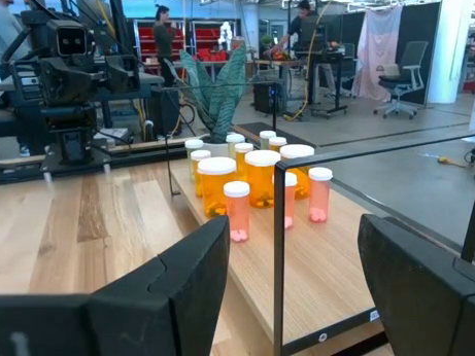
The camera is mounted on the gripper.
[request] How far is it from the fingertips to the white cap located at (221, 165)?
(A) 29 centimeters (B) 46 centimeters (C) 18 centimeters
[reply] (A)
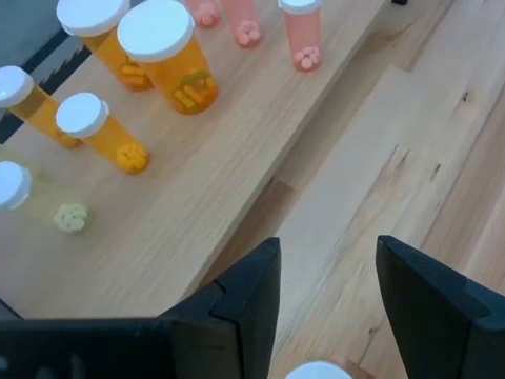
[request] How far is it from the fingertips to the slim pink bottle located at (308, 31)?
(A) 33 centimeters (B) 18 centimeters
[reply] (B)
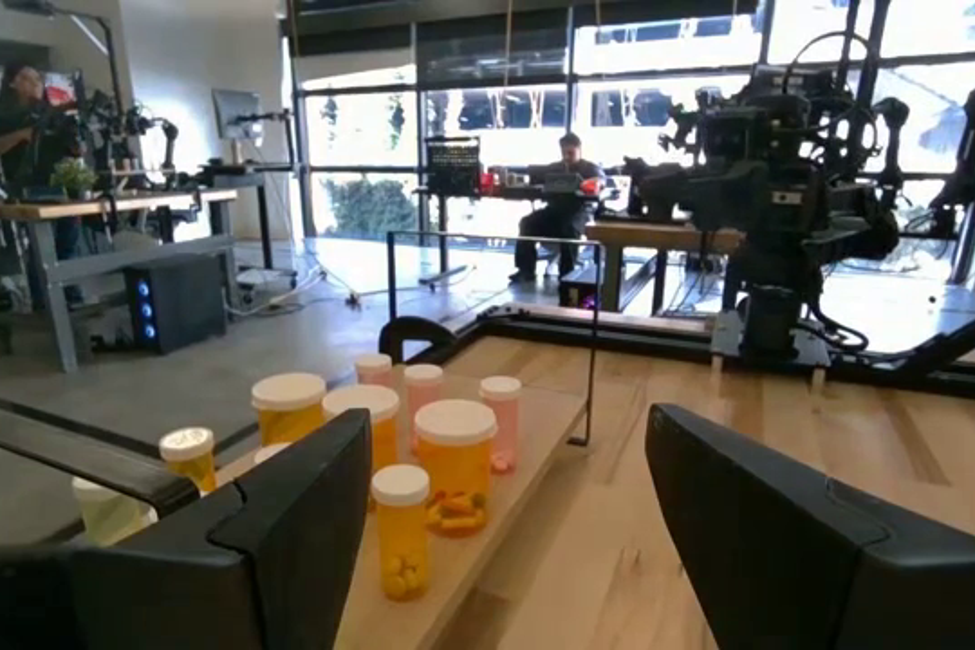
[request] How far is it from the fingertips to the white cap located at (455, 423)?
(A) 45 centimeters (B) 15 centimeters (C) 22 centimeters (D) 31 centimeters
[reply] (C)
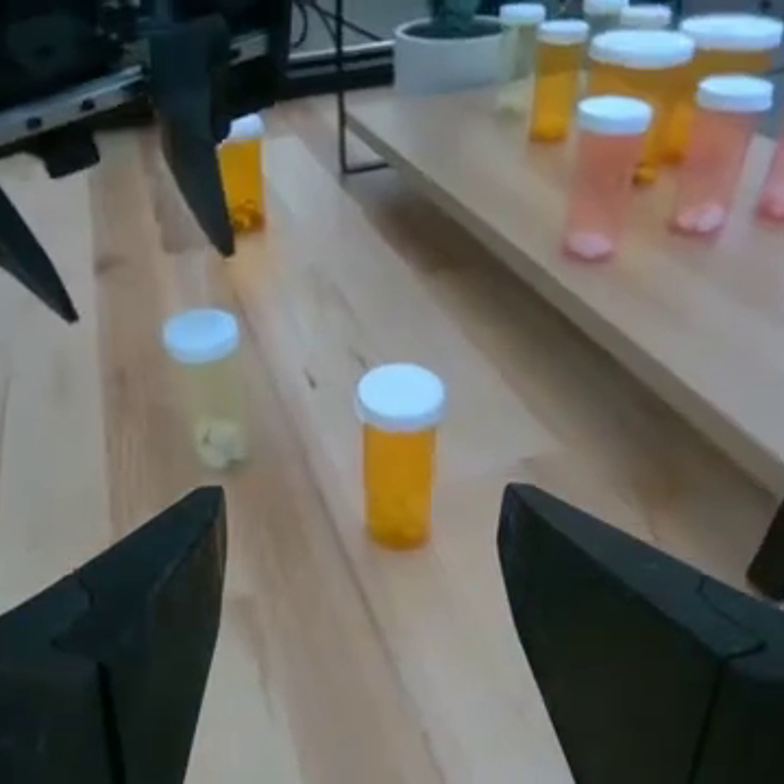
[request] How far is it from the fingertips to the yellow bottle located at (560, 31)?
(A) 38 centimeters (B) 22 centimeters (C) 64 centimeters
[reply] (A)
